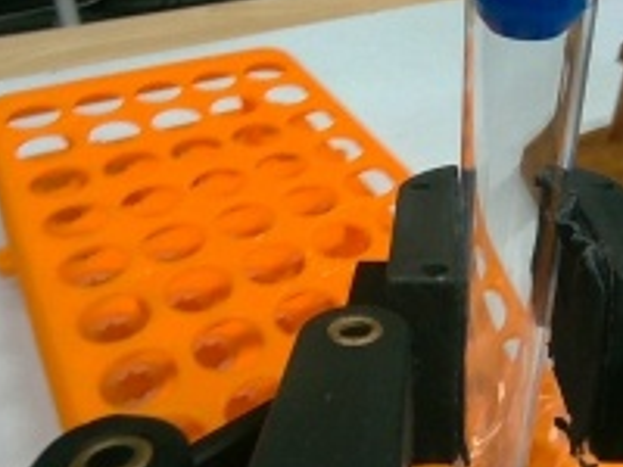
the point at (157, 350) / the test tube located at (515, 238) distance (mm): 128
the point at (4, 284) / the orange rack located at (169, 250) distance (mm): 90
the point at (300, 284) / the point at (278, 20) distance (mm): 339
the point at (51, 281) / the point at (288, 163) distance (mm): 85
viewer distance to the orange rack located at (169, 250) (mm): 214
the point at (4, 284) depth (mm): 272
